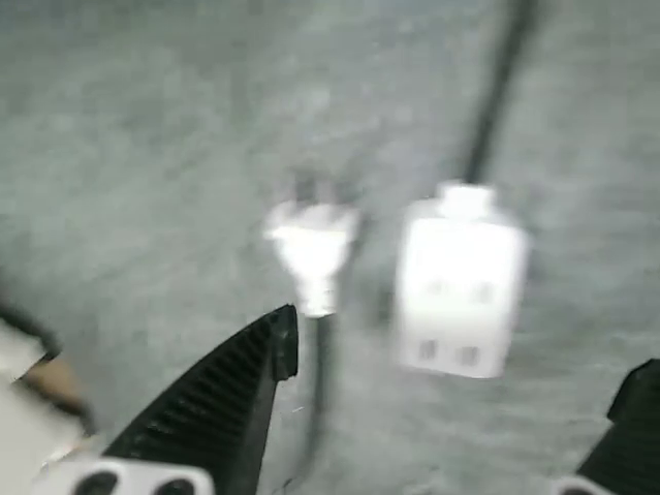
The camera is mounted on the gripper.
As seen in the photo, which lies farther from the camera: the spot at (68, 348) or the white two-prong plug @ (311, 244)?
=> the spot at (68, 348)
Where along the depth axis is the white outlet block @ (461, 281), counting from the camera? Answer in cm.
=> 14.3cm
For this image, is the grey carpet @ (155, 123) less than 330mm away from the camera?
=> yes
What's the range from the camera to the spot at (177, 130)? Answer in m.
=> 0.135m
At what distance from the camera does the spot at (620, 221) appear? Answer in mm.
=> 124mm
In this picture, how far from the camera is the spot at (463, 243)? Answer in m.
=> 0.135m
